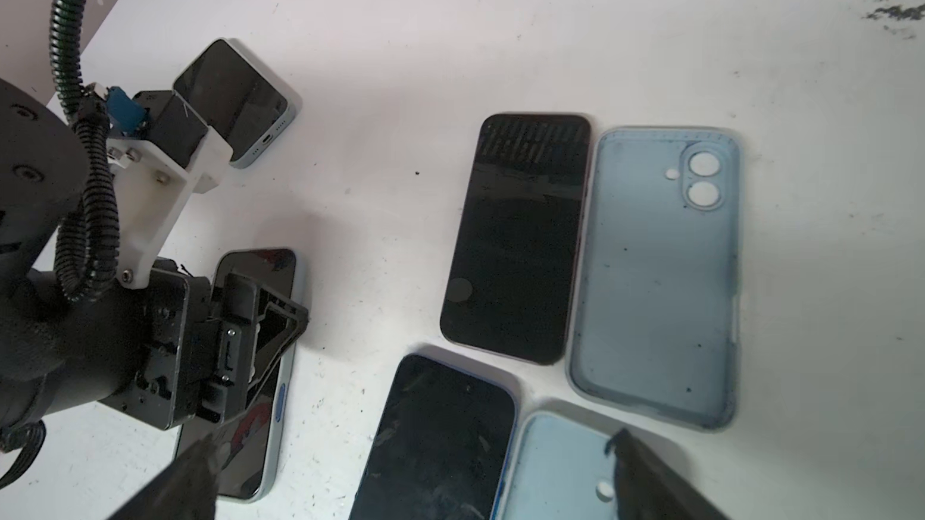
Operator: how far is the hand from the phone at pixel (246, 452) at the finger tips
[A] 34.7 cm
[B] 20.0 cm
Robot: B
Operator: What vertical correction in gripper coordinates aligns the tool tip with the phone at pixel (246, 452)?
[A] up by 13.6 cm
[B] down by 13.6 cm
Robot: B
